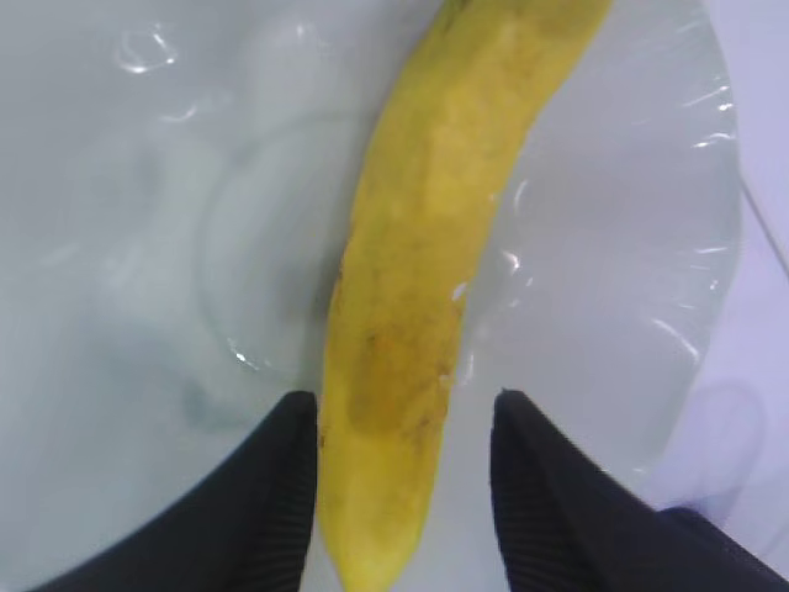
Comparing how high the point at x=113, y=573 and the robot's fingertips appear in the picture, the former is lower.
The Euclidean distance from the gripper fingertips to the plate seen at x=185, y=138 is 10 cm.
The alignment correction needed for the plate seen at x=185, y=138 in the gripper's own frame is 6 cm left and 5 cm up.
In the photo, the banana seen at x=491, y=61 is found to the right of the gripper.
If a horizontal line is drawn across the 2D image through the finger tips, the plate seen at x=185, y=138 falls above it.
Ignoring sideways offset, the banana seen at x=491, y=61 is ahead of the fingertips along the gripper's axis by 5 cm.
